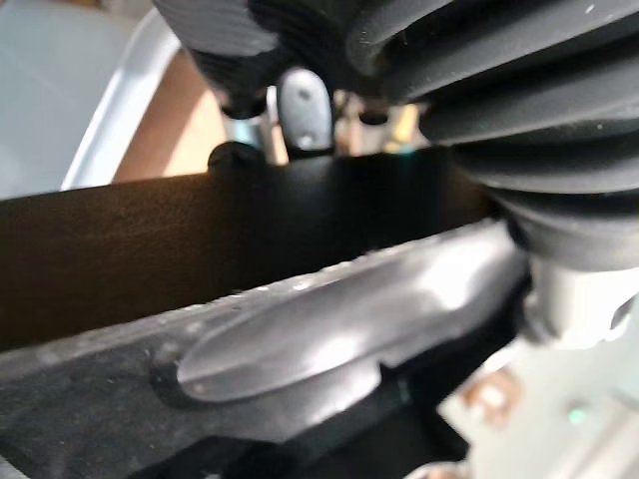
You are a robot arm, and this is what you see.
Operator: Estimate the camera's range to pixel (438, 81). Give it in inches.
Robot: The camera is 2.3 inches from pixel (438, 81).
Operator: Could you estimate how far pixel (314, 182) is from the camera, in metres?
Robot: The depth is 0.087 metres.
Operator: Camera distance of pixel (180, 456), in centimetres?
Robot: Close to 10.2 centimetres.
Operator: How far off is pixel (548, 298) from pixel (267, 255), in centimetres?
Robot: Estimated: 8.5 centimetres.
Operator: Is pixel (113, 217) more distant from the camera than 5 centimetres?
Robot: yes
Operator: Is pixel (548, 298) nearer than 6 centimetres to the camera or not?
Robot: no
